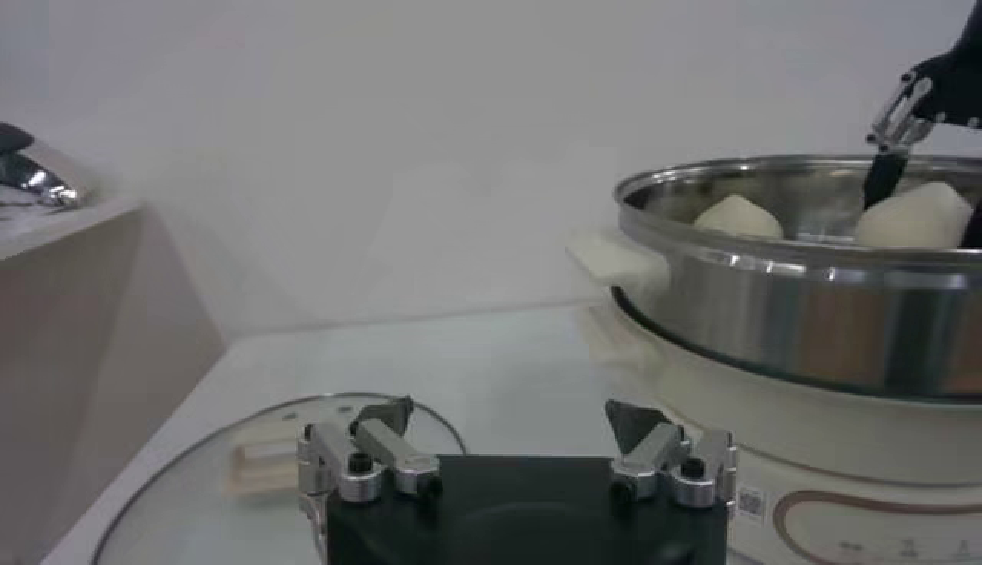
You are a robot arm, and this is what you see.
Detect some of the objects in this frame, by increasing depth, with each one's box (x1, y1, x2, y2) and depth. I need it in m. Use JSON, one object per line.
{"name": "stainless steel steamer pot", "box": [611, 155, 982, 402], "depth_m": 0.247}
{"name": "white electric cooker", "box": [582, 304, 982, 565], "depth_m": 0.279}

